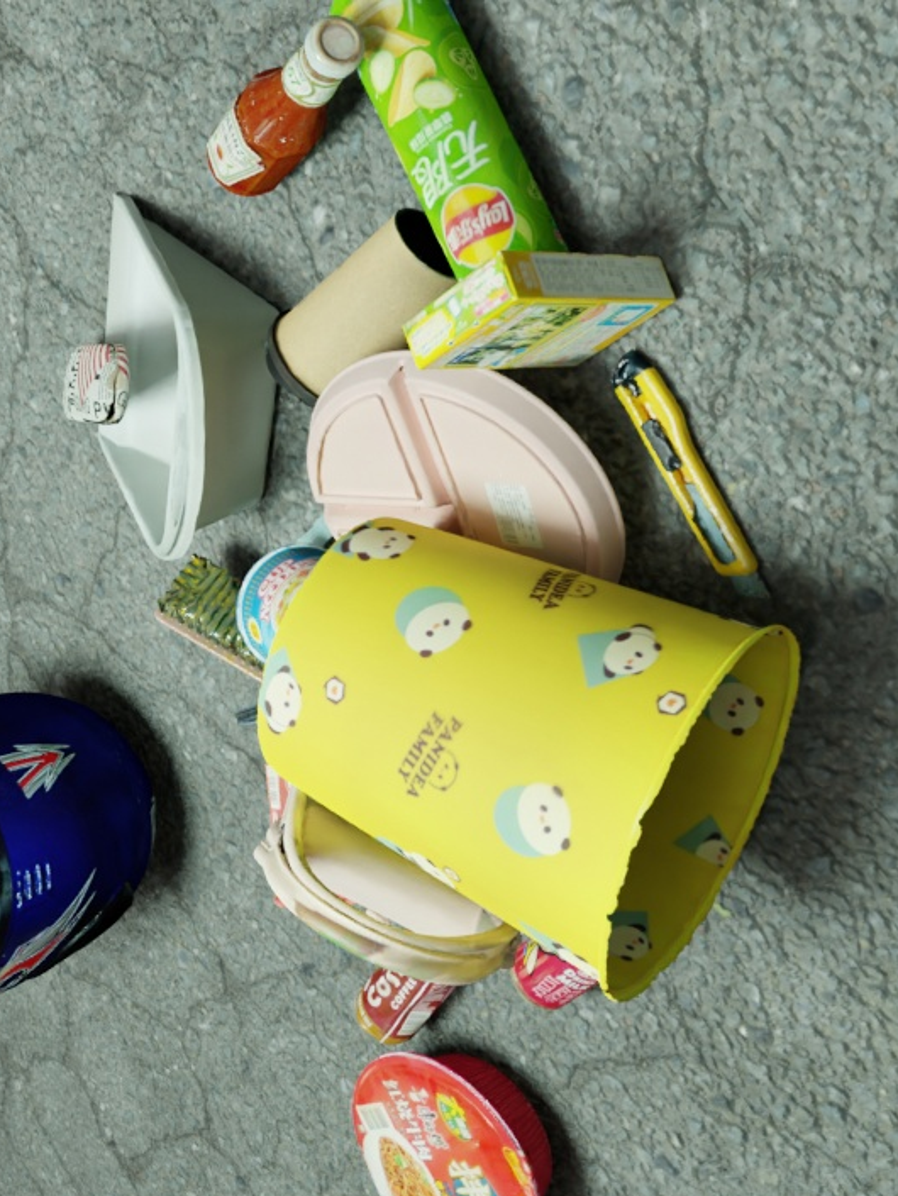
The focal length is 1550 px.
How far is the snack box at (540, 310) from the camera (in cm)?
89.5
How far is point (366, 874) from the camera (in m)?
0.941
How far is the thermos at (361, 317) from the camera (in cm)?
103.0
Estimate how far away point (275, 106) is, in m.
0.963
